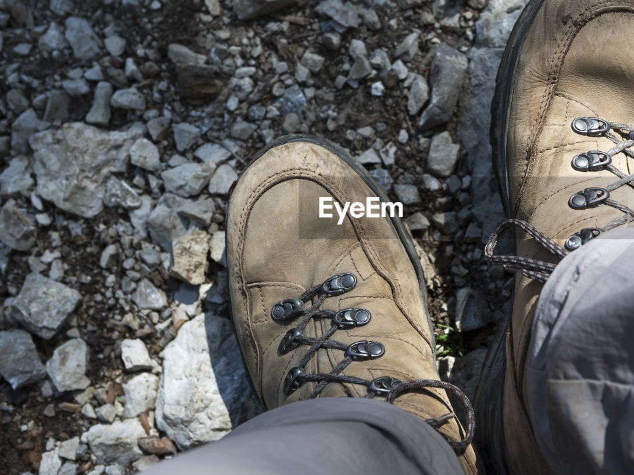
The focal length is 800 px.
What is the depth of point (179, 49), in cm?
47.5
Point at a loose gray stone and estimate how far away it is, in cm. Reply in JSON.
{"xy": [203, 383], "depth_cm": 45.5}
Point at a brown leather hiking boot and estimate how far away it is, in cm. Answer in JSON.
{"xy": [578, 162], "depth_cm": 41.6}
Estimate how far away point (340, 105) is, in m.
0.474
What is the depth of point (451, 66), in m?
0.470
